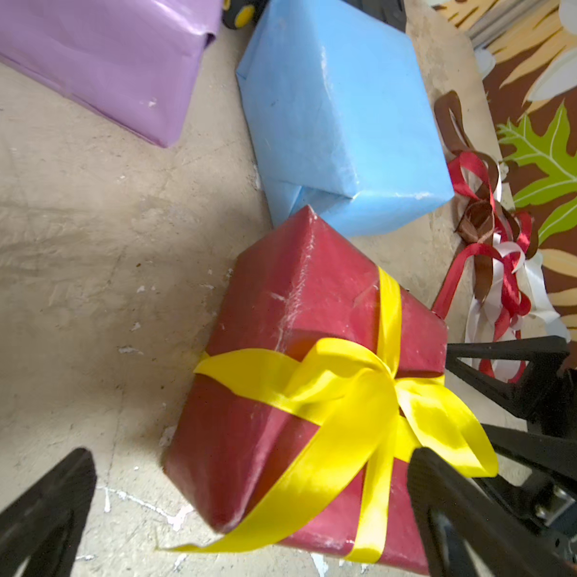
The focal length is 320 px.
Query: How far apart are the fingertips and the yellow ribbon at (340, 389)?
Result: 5.4 cm
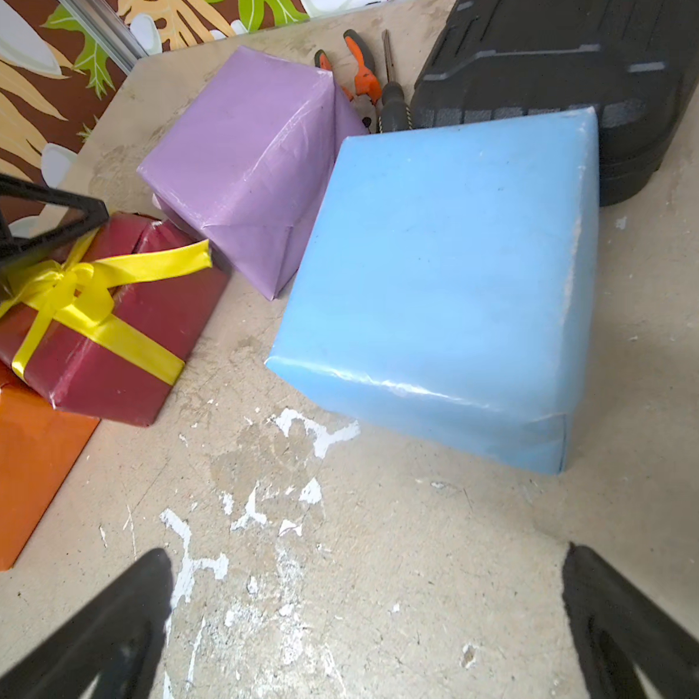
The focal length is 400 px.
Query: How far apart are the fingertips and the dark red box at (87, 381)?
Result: 25.7 cm
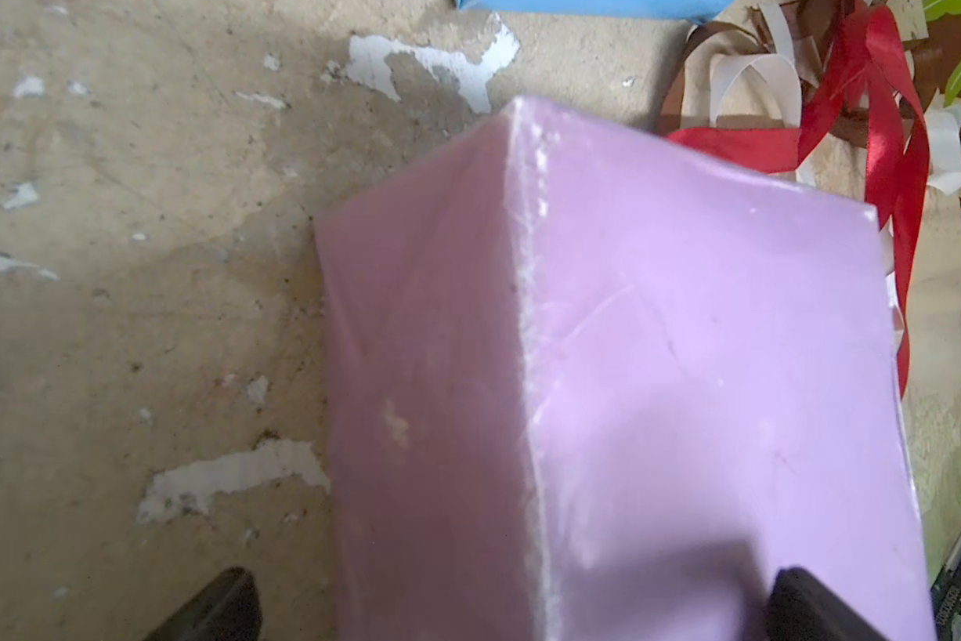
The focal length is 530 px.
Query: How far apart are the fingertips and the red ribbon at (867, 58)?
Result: 32.3 cm
